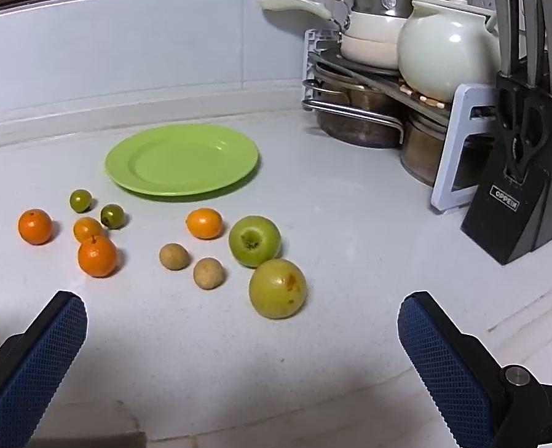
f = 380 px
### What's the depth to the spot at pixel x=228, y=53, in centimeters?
65.3cm

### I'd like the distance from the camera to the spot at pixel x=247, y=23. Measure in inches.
24.7in

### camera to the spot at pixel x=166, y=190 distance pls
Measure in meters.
0.453m

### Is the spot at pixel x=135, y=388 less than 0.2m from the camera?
no

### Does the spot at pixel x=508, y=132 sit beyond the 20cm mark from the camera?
yes

